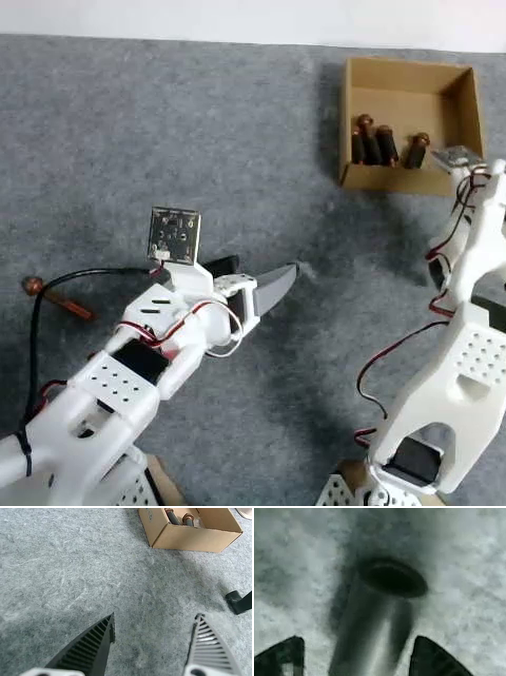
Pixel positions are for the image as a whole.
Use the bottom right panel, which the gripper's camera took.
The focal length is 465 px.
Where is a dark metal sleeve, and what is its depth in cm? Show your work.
Pixel: (374, 628)
Endpoints: (342, 616), (405, 641)
Span in the image = √((405 - 342)² + (641 - 616)²) = 68 px
Actual span ≈ 1.6 cm
Distance from the camera = focal length · actual span / span in the image = 465 · 1.6 / 68 = 10.9 cm
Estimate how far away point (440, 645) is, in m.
0.128
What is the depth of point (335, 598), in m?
0.124
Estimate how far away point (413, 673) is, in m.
0.110
